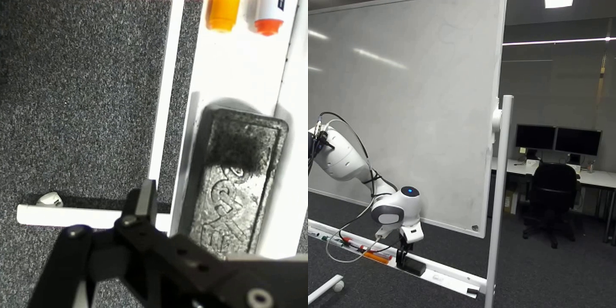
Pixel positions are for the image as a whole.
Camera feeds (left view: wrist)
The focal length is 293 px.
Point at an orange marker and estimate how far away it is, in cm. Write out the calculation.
Pixel: (223, 16)
Edges: (207, 13), (236, 17)
Apparent size = √((236 - 207)² + (17 - 13)²) = 29 px
Physical size ≈ 1.8 cm
Distance from the camera = focal length × physical size / apparent size = 293 × 1.8 / 29 = 18.2 cm
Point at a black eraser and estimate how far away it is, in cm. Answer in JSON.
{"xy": [236, 182], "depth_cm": 18.5}
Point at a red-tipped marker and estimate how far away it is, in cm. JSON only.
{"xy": [270, 17], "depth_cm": 17.8}
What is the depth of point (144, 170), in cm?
100.3
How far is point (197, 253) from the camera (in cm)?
9.3
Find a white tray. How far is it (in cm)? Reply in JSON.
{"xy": [241, 73], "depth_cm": 19.6}
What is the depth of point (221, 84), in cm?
19.4
